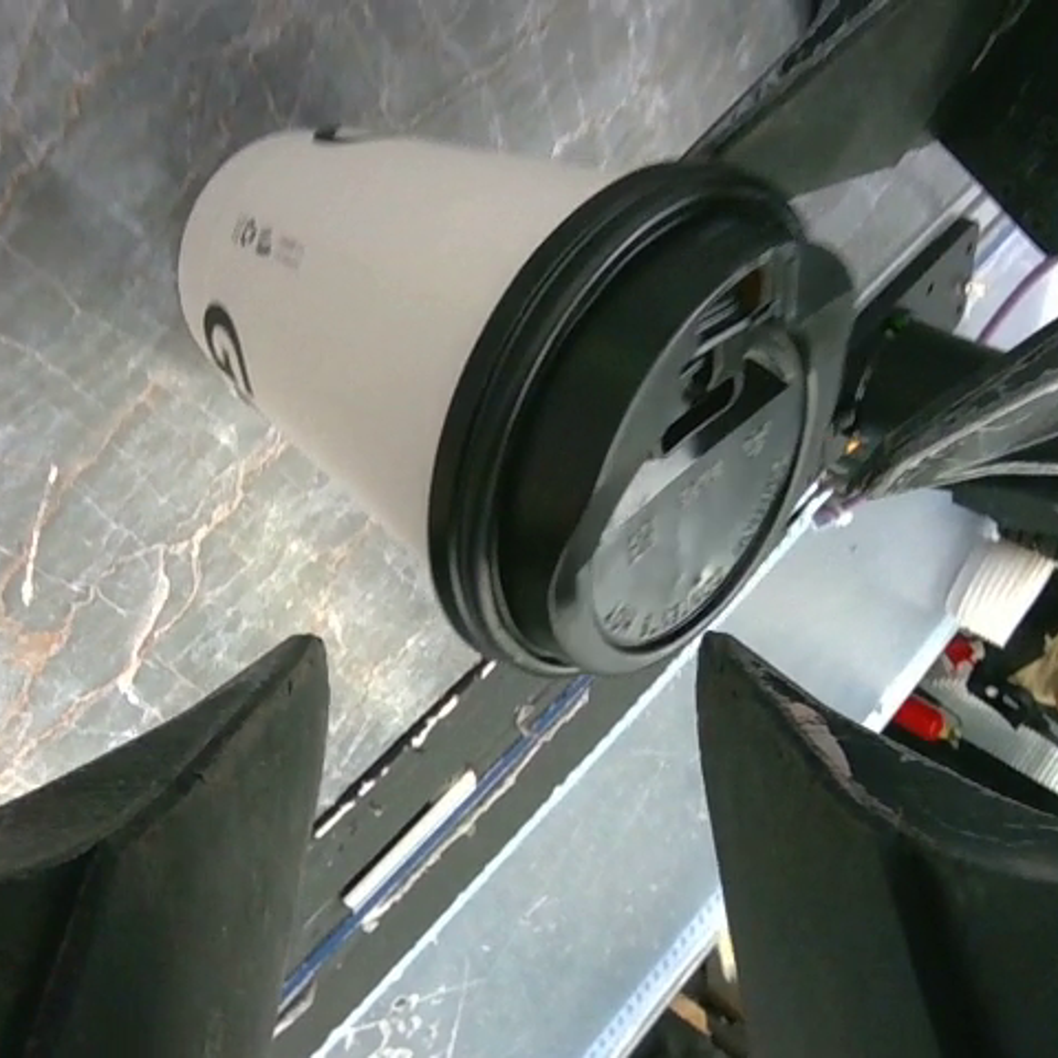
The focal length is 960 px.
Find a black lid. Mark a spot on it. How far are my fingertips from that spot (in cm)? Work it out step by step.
Where the fingertips would meet: at (507, 651), depth ≈ 14.9 cm
Black lid: at (644, 397), depth ≈ 12.9 cm
Forward = object depth - fingertip depth = 12.9 - 14.9 = -2.0 cm
Right of the fingertips ≈ 1.9 cm
Down from the fingertips ≈ -3.7 cm
Total distance = √(forward² + right² + down²) = √((-2.0)² + 1.9² + (-3.7)²) = 4.6 cm
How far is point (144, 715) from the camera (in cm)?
25.1
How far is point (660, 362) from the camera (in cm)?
12.9
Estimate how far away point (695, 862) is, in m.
0.673
